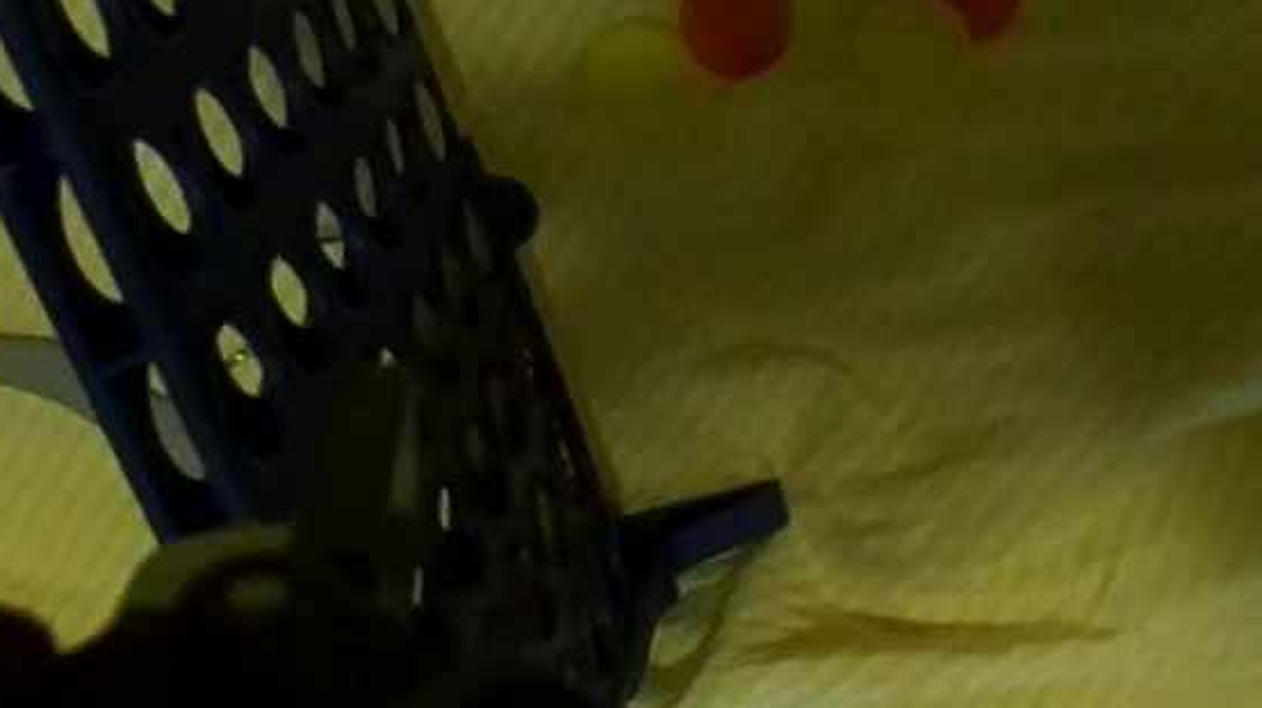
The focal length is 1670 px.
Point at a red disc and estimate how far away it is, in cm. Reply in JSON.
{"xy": [739, 12], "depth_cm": 47.5}
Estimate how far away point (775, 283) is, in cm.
50.0
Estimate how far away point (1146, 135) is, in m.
0.470
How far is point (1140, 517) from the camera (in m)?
0.478
